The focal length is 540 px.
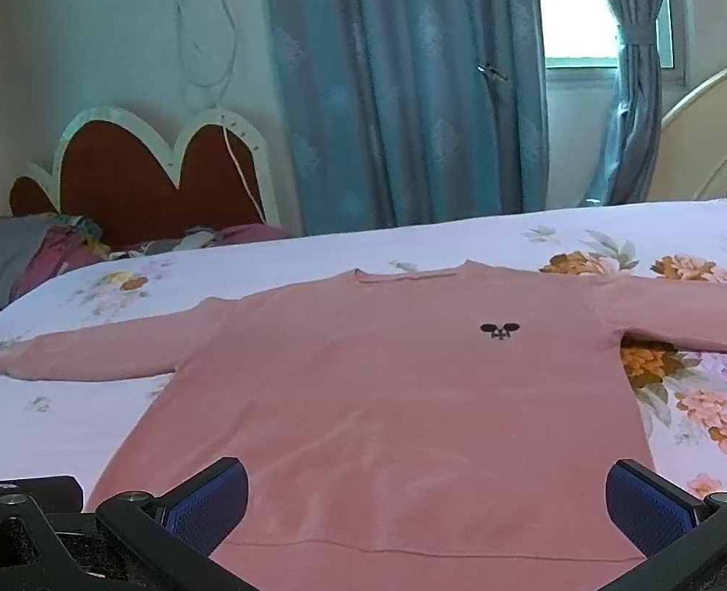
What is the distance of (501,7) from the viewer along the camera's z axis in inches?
56.08

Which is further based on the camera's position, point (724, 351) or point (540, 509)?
point (724, 351)

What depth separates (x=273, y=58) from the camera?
1766mm

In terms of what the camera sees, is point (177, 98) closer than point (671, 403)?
No

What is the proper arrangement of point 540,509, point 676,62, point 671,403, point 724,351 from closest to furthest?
1. point 540,509
2. point 671,403
3. point 724,351
4. point 676,62

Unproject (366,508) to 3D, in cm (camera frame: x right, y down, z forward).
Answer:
(0.0, 15.9, 38.5)

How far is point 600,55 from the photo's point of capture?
151.7cm

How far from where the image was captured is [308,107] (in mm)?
1714

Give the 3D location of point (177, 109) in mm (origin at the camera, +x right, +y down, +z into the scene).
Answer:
(-721, -712, 1907)

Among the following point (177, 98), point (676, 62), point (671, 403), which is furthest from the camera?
point (177, 98)

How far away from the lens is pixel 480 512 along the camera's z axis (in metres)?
0.362

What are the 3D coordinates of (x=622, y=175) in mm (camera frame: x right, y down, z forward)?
(795, -387, 1525)

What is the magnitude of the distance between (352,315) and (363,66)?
3.979 feet

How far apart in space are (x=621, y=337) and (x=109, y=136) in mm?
2048

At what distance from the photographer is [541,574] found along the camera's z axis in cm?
30.1

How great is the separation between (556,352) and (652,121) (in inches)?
50.62

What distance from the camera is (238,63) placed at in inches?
70.71

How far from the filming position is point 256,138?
1846 millimetres

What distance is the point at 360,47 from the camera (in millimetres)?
1612

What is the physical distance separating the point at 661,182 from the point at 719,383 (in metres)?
1.369

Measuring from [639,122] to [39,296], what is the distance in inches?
66.15

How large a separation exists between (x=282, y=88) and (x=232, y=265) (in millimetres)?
967

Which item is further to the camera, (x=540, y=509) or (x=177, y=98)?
(x=177, y=98)
